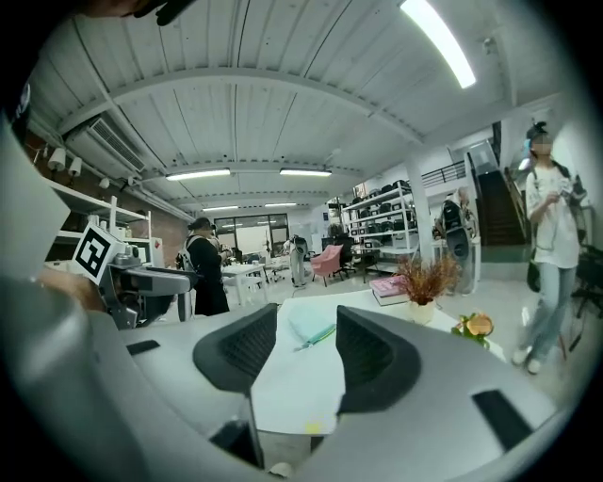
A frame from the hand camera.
The direct distance between the pouch at 300,326 and pixel 362,111 works out to 7.7 ft.
The direct distance between pixel 207,170 and pixel 280,118 works out to 5.0 ft.
The direct distance between pixel 370,175 and pixel 415,225 works out to 5.5 ft.
